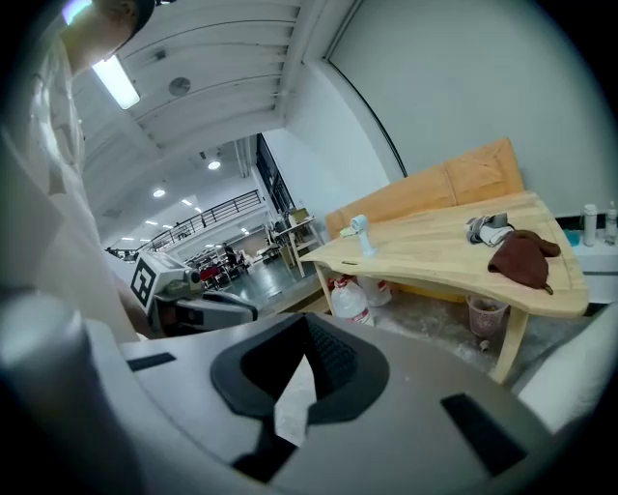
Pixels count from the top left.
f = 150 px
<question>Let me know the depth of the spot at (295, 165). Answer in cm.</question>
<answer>I'd estimate 238.0 cm.</answer>
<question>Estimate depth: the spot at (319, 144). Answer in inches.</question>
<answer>Looks like 62.3 in.</answer>
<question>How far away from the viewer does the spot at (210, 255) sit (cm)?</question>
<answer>Estimated at 541.9 cm.</answer>
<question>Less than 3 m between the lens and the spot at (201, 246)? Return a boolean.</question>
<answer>False</answer>
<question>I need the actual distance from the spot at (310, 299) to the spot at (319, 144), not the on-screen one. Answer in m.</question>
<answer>Roughly 1.942 m.</answer>
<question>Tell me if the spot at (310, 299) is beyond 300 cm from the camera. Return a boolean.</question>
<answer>False</answer>
